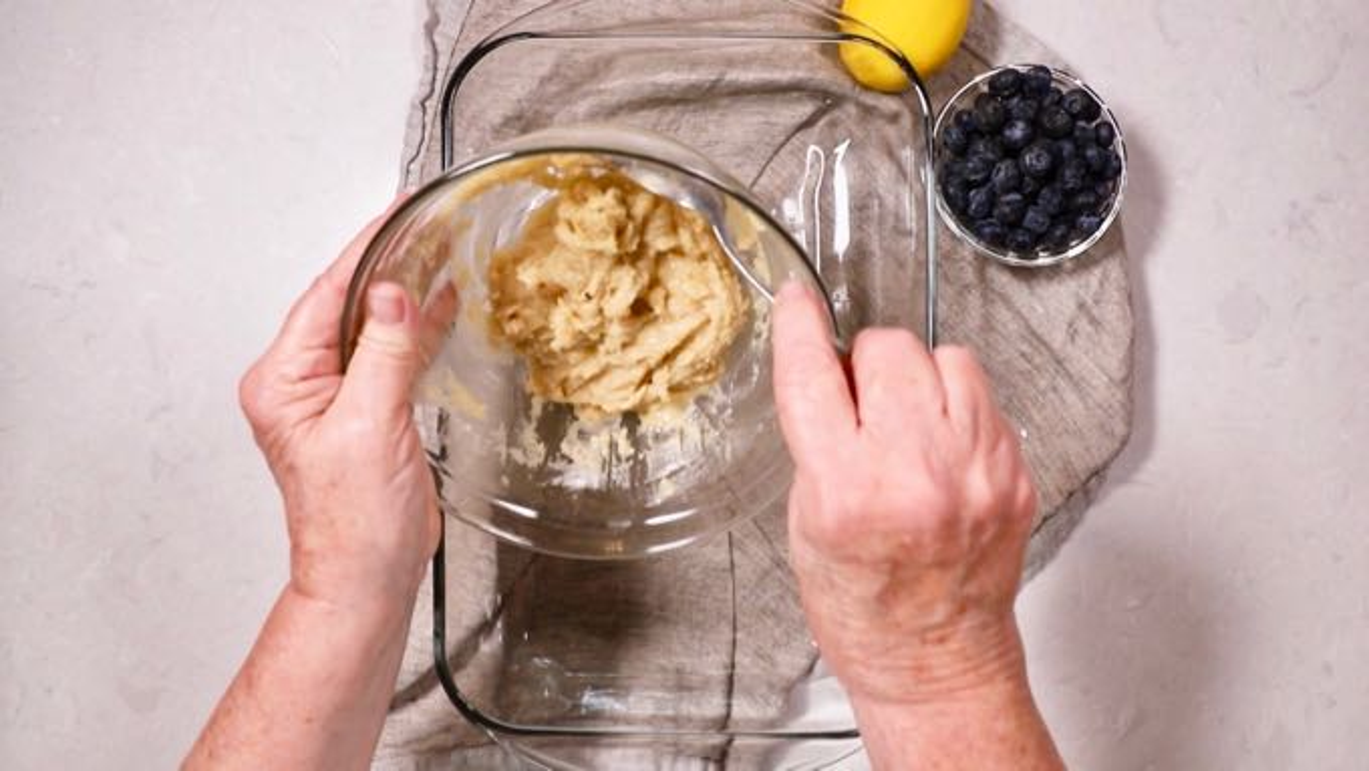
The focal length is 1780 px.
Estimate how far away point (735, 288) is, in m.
0.854
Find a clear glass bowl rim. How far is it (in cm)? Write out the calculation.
Pixel: (1003, 252)
Edges: (1009, 65), (1049, 264)
Size in pixels = √((1049 - 1009)² + (264 - 65)²) = 203 px
True size ≈ 11.2 cm
Distance = focal length · true size / size in pixels = 1780 · 11.2 / 203 = 98.2 cm
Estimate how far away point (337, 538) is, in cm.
80.5
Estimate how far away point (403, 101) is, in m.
1.015
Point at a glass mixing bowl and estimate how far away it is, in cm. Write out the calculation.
Pixel: (552, 443)
Edges: (439, 178), (701, 536)
Size in pixels = √((701 - 439)² + (536 - 178)²) = 444 px
True size ≈ 22.0 cm
Distance = focal length · true size / size in pixels = 1780 · 22.0 / 444 = 88.2 cm
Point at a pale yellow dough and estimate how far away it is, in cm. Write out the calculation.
Pixel: (615, 296)
Edges: (520, 236), (721, 365)
Size in pixels = √((721 - 520)² + (365 - 236)²) = 239 px
True size ≈ 11.5 cm
Distance = focal length · true size / size in pixels = 1780 · 11.5 / 239 = 85.6 cm
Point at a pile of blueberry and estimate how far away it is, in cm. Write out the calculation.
Pixel: (1029, 164)
Edges: (1005, 69), (1051, 252)
Size in pixels = √((1051 - 1005)² + (252 - 69)²) = 189 px
True size ≈ 10.1 cm
Distance = focal length · true size / size in pixels = 1780 · 10.1 / 189 = 95.1 cm
